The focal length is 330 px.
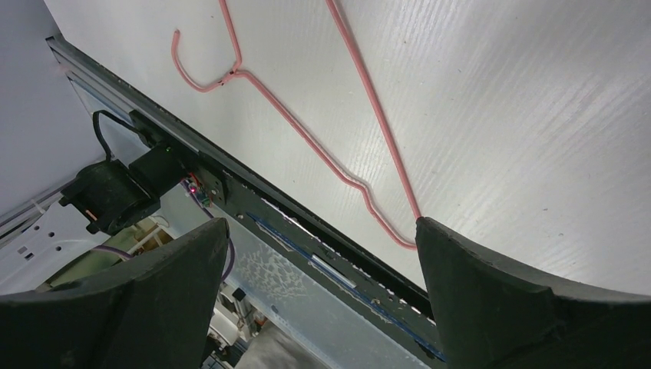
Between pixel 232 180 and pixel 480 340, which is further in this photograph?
pixel 232 180

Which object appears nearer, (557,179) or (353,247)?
(557,179)

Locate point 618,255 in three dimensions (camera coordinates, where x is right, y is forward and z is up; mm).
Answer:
(171, 191, -40)

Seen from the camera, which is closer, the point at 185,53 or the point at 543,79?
the point at 543,79

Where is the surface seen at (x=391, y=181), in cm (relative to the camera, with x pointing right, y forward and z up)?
(5.4, 26.6, 0.4)

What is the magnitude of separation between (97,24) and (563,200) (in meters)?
0.508

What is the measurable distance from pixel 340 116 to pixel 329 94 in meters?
0.018

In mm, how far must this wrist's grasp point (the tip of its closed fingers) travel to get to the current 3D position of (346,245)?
244

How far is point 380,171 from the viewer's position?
0.871 ft

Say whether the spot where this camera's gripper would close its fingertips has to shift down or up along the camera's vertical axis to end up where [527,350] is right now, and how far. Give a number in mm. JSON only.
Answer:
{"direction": "down", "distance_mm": 18}

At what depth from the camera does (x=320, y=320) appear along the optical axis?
23.91 inches

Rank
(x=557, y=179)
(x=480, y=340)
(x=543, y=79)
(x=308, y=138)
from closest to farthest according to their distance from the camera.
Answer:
(x=480, y=340), (x=543, y=79), (x=557, y=179), (x=308, y=138)

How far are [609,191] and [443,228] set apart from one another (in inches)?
4.54

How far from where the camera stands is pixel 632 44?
13.2cm

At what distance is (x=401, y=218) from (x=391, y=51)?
0.476 ft

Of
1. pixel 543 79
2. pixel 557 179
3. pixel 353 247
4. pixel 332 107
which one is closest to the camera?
pixel 543 79

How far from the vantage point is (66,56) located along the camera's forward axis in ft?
1.793

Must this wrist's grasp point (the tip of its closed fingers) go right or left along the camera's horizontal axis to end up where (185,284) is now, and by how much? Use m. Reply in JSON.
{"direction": "left", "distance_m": 0.042}

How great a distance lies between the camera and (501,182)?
0.206 m

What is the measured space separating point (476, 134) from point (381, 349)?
0.425 meters

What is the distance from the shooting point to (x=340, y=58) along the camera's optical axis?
0.721 feet

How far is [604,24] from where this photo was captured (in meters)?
0.133

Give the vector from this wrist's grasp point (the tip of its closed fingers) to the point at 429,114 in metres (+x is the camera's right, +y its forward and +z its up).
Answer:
(0.067, 0.057, 0.061)

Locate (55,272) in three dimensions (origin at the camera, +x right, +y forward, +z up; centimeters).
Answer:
(-32.5, 39.9, -10.5)

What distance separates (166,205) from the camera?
76.7cm

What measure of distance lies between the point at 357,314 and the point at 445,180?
316mm

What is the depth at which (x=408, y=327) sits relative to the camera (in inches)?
16.23
